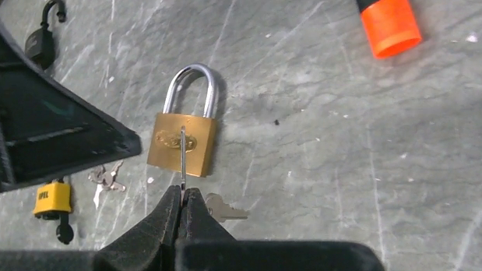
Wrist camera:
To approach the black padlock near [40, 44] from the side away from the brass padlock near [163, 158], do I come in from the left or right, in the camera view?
Left.

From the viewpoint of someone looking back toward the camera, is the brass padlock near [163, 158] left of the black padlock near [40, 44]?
Yes.

